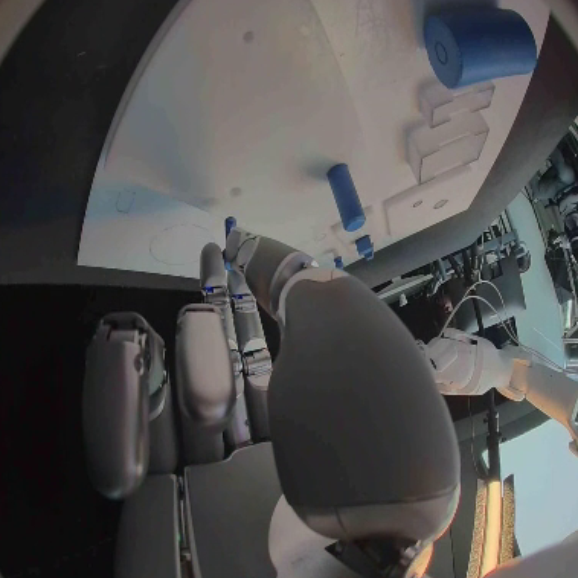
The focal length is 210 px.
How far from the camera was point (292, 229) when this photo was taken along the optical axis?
217 millimetres

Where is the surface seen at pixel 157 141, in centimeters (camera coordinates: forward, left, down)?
(8.9, 6.9, -6.6)

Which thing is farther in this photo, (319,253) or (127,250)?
(319,253)

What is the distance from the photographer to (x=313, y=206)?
0.626 feet

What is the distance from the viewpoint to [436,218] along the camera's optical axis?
283mm

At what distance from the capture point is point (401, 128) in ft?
0.410

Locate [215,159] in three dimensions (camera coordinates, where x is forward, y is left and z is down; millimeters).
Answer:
(115, 44, -65)

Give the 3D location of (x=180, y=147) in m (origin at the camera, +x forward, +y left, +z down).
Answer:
(0.098, 0.060, -0.065)

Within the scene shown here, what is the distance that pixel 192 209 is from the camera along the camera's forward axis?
0.145m

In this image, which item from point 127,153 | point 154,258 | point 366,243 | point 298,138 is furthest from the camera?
point 366,243

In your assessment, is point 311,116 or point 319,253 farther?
point 319,253

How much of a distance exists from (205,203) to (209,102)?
0.068m

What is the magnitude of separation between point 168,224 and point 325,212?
146 millimetres

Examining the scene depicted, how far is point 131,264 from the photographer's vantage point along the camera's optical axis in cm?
16.2

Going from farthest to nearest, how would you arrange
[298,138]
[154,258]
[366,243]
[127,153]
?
[366,243]
[154,258]
[298,138]
[127,153]

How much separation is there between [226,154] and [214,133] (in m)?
0.016

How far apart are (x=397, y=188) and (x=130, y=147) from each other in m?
0.228

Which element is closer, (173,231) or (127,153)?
(127,153)

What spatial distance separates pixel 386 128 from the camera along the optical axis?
0.124 m

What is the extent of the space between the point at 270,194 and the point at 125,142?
107 millimetres

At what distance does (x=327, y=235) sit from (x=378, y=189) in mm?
80

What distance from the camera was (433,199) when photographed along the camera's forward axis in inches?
8.41

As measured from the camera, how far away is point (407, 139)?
0.441ft
